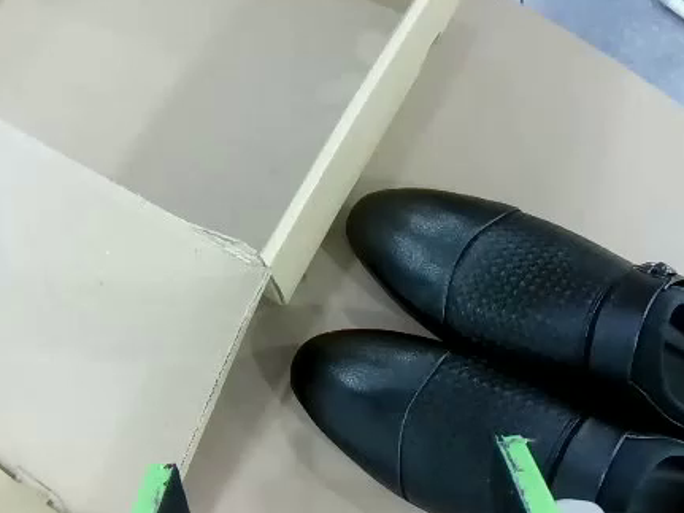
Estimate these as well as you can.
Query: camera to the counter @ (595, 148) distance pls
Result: 356 mm.
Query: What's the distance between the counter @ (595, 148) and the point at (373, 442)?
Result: 238 mm.
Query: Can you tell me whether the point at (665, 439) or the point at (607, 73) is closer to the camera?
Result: The point at (665, 439).
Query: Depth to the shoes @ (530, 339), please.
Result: 270 mm.
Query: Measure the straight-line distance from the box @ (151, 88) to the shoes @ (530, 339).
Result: 276 mm.
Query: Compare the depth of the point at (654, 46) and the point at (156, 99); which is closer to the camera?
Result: The point at (156, 99).
